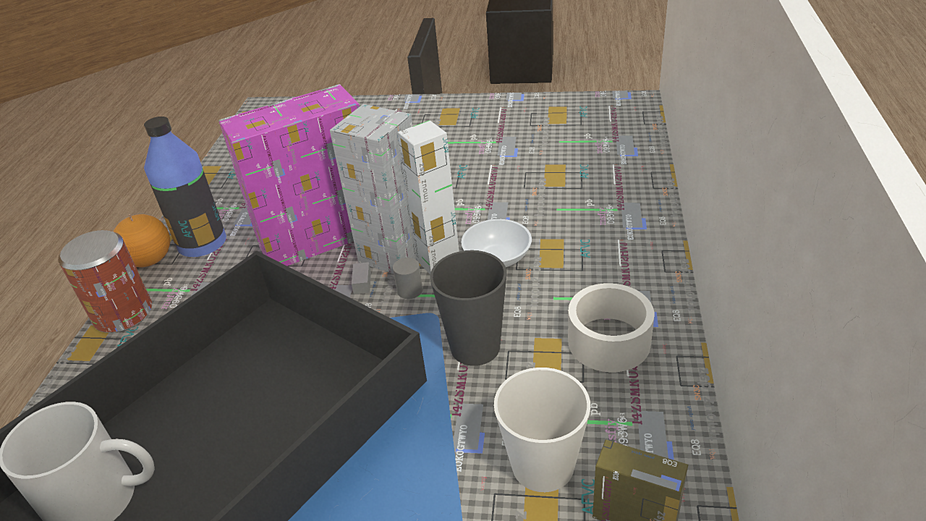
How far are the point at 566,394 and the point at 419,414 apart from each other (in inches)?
6.70

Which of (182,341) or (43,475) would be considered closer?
(43,475)

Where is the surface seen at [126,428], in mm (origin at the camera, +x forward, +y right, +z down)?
(799, -361, 181)

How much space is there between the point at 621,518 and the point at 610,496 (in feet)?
0.10

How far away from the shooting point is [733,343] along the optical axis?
69.6cm

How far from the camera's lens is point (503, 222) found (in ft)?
3.26

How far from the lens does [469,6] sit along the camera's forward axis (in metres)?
3.72

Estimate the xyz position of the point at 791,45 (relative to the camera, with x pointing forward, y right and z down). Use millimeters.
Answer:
(528, 233, -153)

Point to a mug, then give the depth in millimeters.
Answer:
(80, 479), 666 millimeters

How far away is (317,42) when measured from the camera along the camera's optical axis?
3.52 m

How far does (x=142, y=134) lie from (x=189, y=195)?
2203 mm

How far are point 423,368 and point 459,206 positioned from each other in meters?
0.34

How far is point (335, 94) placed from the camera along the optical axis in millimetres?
944

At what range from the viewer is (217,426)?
0.79 metres

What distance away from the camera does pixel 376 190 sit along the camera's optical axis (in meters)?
0.89

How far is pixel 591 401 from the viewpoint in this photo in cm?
78.3

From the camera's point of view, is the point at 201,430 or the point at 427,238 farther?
the point at 427,238

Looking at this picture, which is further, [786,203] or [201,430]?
[201,430]

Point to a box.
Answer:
[636,485]
